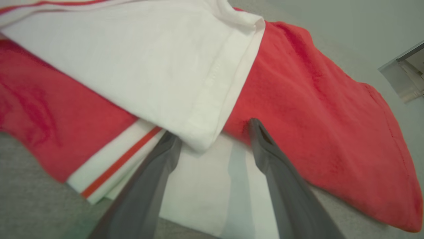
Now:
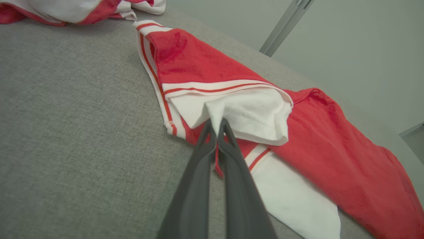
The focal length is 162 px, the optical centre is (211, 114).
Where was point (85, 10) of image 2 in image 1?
out of view
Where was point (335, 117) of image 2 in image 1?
[303, 46]
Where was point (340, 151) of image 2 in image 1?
[306, 95]
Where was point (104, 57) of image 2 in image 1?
out of view
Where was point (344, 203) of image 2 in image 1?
[310, 173]
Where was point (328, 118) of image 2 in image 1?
[293, 49]
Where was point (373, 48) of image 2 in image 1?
out of view
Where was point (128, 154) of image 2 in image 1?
out of view
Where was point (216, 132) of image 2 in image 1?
moved
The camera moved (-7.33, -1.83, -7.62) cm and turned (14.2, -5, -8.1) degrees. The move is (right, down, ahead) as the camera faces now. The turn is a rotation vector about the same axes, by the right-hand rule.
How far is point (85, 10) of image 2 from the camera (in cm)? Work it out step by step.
Match in image 1: out of view, so can't triangulate
Depth by eye ≈ 16.4 cm
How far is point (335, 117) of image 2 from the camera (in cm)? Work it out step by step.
Match in image 1: (303, 46)
Lens distortion: small
Corrected for the turn = (303, 46) rotated by (-14.2, 5, 8.1) degrees = (322, 101)
Parallax in y = 101 − 117 = -16 px
Pixels from centre = 101 − 114 = -13 px
Depth = (focal length × move down − pixels from centre × move ahead) / parallax = (162 × (-1.83) − (-13) × (-7.62)) / (-16) = (-296.46 − 99.06) / (-16) = -395.52 / (-16) = 24.7 cm
